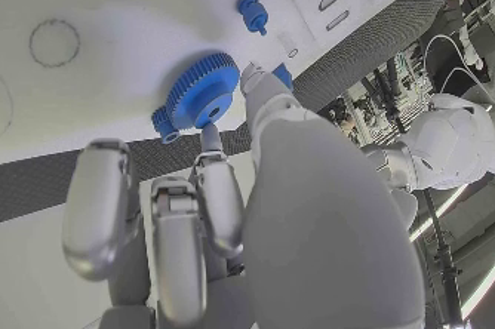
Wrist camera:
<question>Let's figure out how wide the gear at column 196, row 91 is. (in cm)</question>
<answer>~4.2 centimetres</answer>
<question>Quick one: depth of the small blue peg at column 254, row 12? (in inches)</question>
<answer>~4.1 inches</answer>
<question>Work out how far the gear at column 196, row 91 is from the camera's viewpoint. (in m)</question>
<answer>~0.136 metres</answer>
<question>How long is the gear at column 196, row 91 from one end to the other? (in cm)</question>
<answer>~6.1 centimetres</answer>
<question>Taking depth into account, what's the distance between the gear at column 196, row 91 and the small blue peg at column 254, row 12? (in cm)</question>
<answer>~6.1 centimetres</answer>
